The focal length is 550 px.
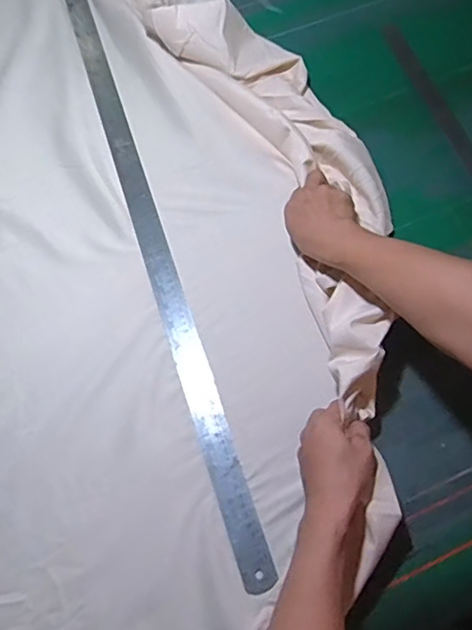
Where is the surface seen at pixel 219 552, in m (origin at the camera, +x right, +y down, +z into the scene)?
(-0.017, 0.246, 0.593)

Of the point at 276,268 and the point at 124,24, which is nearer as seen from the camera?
the point at 276,268

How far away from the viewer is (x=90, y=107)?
0.80m

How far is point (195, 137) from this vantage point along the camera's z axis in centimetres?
76.8

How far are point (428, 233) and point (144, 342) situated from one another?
15.52 inches

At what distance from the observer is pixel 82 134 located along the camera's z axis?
78.7 centimetres

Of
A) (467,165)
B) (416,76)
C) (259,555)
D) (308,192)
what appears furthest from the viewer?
(416,76)

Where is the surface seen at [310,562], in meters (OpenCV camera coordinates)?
(0.064, 0.212, 0.486)

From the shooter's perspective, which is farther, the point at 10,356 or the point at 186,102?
the point at 186,102

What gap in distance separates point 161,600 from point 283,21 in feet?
2.67

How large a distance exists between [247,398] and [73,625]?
28.0 centimetres

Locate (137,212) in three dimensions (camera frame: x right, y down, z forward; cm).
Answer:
(-13.1, -13.8, 74.2)

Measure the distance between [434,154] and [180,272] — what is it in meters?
0.39

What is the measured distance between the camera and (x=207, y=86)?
30.37 inches

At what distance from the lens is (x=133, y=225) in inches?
28.89

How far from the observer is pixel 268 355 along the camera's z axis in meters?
0.65

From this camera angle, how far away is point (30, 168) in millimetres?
769

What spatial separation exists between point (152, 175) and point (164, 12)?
21.9cm

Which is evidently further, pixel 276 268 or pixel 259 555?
pixel 276 268

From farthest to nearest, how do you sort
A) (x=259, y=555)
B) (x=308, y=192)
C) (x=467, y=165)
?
1. (x=467, y=165)
2. (x=308, y=192)
3. (x=259, y=555)

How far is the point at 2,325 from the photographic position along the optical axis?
2.265 feet

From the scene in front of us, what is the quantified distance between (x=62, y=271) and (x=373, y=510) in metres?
0.47

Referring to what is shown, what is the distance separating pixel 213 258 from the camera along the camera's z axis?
2.320ft
